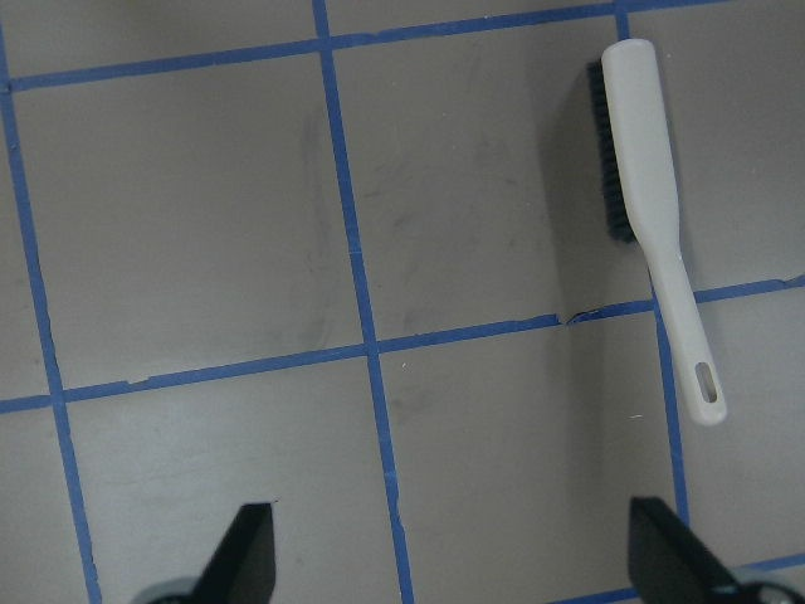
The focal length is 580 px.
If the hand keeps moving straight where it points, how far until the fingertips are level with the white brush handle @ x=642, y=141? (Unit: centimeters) The white brush handle @ x=642, y=141 is 27.7 cm ahead.
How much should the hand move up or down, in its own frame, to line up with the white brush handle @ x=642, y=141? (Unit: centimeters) Move 15.0 cm up.
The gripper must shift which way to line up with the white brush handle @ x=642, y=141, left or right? Right.
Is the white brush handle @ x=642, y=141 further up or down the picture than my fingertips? The white brush handle @ x=642, y=141 is further up in the picture.
